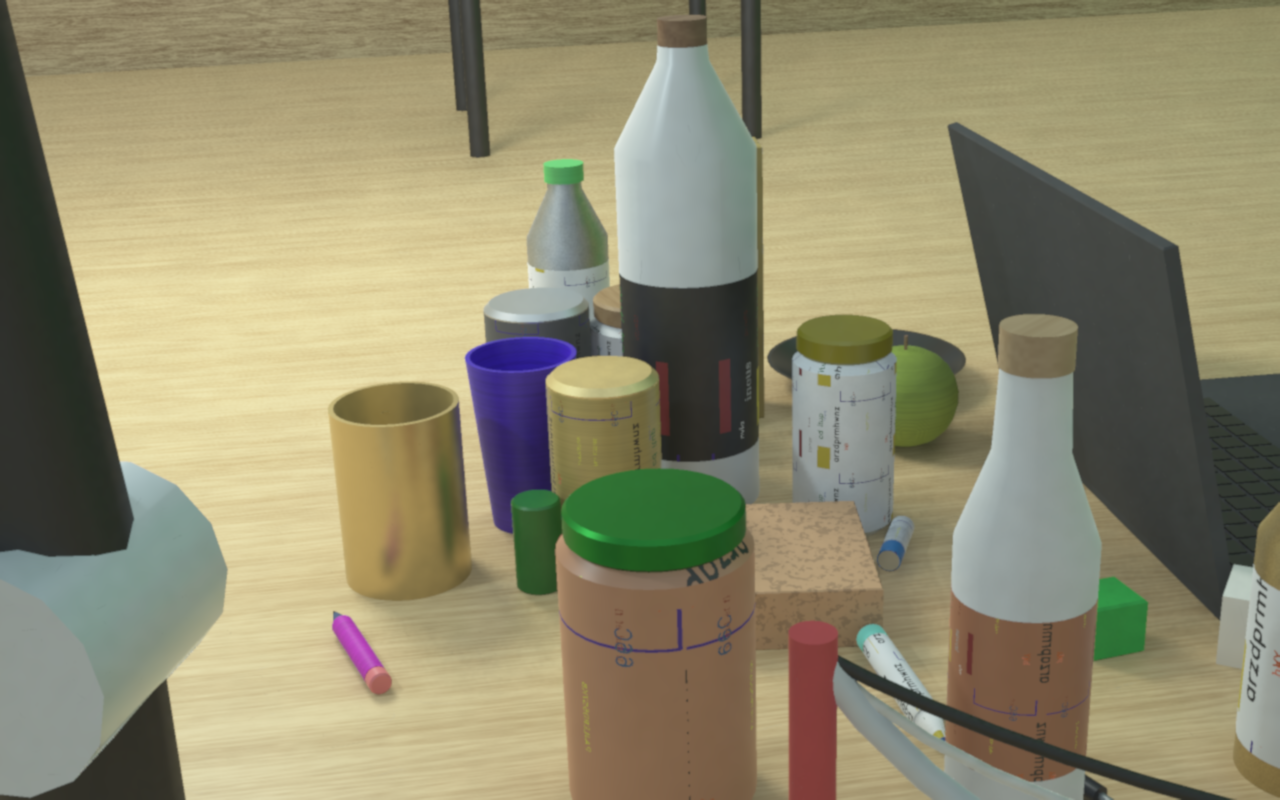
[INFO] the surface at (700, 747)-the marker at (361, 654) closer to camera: the surface at (700, 747)
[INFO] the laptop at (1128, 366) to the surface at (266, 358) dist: 760 millimeters
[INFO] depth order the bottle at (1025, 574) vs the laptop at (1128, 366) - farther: the laptop
